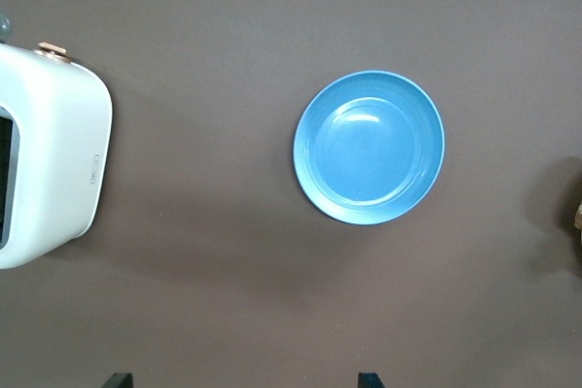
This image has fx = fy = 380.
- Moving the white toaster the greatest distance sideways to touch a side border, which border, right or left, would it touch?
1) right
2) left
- 1)
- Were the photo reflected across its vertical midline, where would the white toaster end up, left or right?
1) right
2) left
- 1)
